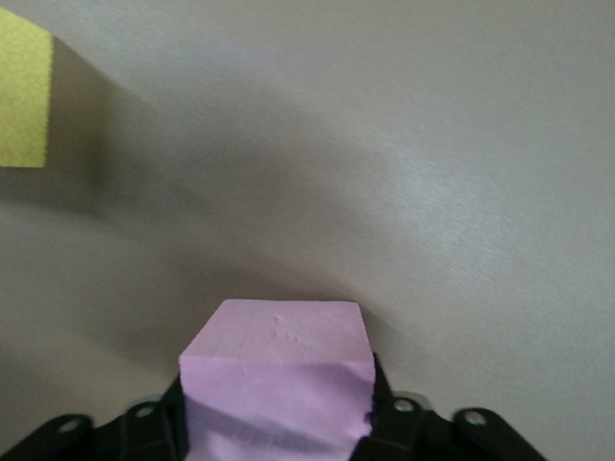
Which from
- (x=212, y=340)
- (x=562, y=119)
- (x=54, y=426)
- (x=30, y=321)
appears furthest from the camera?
(x=30, y=321)

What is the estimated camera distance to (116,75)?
0.536ft

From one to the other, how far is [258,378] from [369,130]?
0.11m

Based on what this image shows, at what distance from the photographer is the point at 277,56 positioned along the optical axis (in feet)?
0.52

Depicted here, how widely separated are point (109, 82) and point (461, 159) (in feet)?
0.52

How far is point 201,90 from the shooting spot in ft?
0.53

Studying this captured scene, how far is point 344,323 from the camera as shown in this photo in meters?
0.15

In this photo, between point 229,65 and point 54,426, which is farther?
point 229,65

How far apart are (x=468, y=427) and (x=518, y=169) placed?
0.365ft

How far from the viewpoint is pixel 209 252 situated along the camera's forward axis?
0.17m

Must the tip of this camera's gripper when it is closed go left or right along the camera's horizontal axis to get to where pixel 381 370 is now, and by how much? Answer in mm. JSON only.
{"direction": "right", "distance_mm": 38}

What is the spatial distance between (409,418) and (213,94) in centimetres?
14.5

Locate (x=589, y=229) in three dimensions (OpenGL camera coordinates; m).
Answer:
(0.123, 0.001, -0.162)

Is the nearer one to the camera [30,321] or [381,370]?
[381,370]

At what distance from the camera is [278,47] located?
15.8 cm

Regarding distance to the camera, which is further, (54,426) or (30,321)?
(30,321)

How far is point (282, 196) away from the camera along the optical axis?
167 millimetres

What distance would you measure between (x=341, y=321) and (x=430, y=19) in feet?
0.43

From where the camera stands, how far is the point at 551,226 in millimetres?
163

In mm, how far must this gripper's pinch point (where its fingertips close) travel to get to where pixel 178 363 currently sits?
56

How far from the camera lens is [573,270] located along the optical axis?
16.5cm

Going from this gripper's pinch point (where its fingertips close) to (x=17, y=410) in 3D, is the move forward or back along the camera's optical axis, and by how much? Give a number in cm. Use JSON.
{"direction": "forward", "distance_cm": 2.5}

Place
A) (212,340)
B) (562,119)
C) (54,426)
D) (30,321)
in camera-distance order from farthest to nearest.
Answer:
(30,321) → (562,119) → (212,340) → (54,426)

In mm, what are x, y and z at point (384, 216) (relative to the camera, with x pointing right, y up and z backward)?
(33, 7, -166)

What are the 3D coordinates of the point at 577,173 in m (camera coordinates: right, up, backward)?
(0.116, 0.025, -0.159)

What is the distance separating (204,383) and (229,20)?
0.475 feet

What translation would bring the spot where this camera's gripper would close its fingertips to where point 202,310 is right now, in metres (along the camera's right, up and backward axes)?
(-0.040, 0.022, -0.012)
